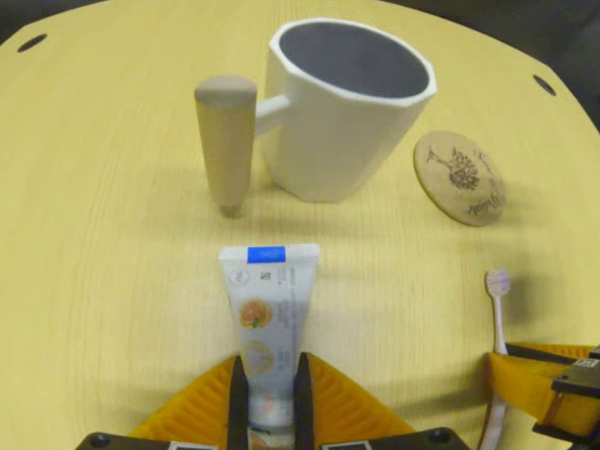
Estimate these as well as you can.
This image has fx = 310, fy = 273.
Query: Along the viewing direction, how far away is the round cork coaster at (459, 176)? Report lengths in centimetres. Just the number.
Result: 24.0
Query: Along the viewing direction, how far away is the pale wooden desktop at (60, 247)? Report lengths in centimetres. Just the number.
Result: 17.2
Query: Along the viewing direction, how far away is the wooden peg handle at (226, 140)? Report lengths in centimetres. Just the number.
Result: 11.1
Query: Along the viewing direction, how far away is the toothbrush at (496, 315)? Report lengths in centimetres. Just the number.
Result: 19.7
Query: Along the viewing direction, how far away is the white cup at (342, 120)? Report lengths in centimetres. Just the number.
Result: 12.2
